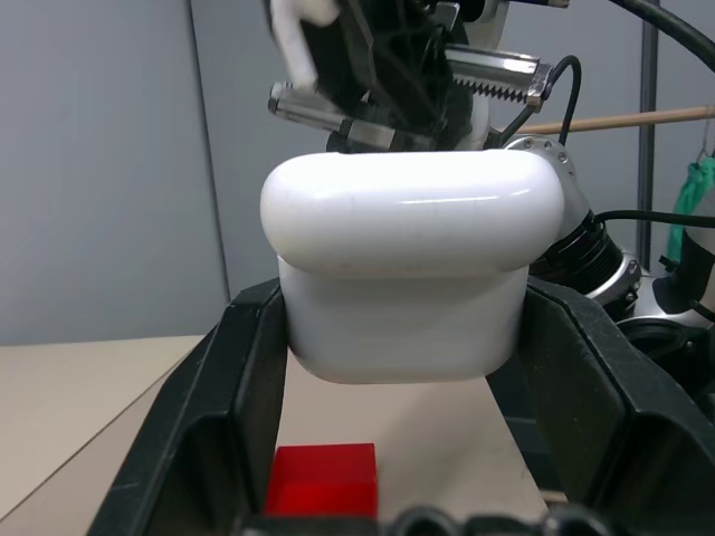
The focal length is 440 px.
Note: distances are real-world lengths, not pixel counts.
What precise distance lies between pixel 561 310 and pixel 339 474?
275mm

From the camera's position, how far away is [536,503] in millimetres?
282

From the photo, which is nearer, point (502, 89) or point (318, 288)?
point (318, 288)

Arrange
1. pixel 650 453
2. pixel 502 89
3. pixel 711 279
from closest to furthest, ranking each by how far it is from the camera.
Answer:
pixel 650 453
pixel 502 89
pixel 711 279

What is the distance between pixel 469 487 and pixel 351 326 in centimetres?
26.9

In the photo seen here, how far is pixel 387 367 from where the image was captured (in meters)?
0.09

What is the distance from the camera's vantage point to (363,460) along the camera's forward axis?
1.011 ft

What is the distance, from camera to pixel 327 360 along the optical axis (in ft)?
0.29

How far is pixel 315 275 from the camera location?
7.8cm

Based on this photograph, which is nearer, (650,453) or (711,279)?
(650,453)

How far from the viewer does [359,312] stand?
3.31 inches

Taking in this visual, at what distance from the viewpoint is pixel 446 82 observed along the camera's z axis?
0.457 feet

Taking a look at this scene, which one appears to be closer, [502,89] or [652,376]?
[652,376]

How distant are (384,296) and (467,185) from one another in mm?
25

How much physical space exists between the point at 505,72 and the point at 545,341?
0.09 metres

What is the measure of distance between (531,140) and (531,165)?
0.717 feet

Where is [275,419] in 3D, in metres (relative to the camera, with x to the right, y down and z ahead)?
(-0.015, 0.027, 0.079)

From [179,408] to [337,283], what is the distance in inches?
1.32

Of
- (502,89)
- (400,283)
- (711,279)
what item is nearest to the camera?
(400,283)

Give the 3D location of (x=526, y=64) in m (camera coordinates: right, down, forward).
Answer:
(0.050, -0.061, 0.128)

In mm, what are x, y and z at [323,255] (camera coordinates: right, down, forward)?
(-6, -3, 71)

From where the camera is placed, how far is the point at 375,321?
8.5cm

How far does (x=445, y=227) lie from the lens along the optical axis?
0.228 ft
